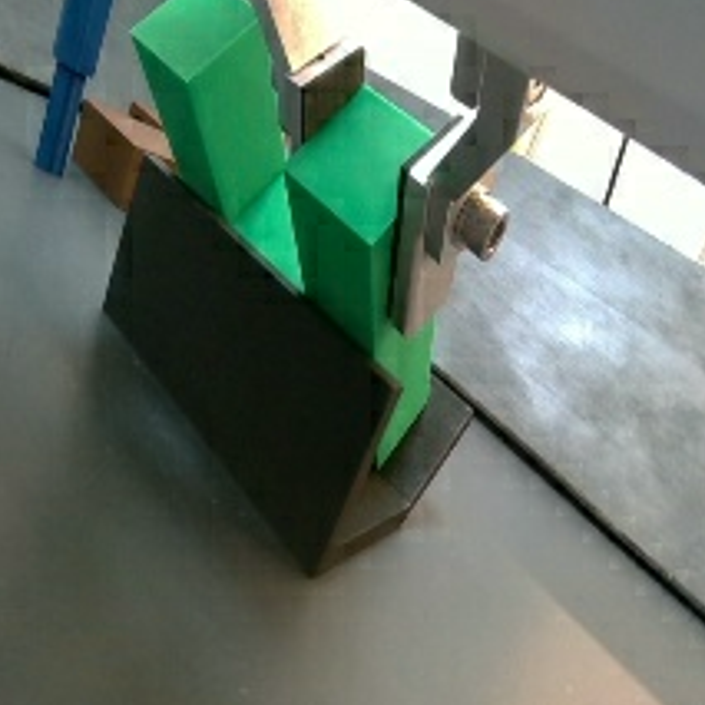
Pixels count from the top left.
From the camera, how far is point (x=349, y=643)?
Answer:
About 13.4 cm.
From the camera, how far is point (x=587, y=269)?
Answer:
About 40.7 cm.
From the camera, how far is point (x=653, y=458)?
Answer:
About 33.2 cm.
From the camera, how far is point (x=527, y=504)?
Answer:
About 28.4 cm.
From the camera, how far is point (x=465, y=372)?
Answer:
About 37.0 cm.
